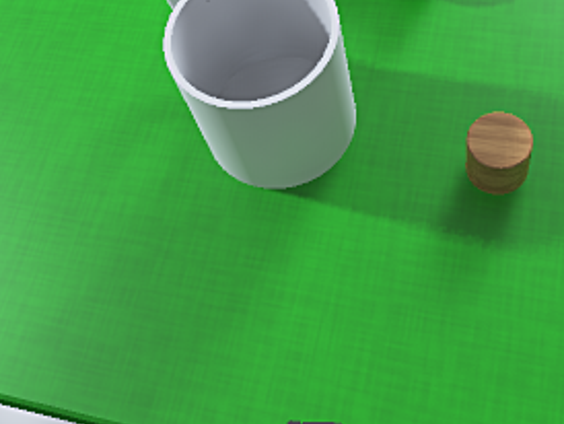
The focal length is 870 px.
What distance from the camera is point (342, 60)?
36.1 centimetres

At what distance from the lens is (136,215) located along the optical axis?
41.4cm

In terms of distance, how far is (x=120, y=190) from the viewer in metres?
0.420

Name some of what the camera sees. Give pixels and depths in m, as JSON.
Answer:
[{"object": "mug", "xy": [262, 56], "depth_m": 0.429}, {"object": "cylinder", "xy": [499, 153], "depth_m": 0.367}]

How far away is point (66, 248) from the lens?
0.413 metres

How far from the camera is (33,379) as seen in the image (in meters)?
0.390

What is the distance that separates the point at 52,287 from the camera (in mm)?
406

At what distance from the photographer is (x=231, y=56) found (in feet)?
1.370
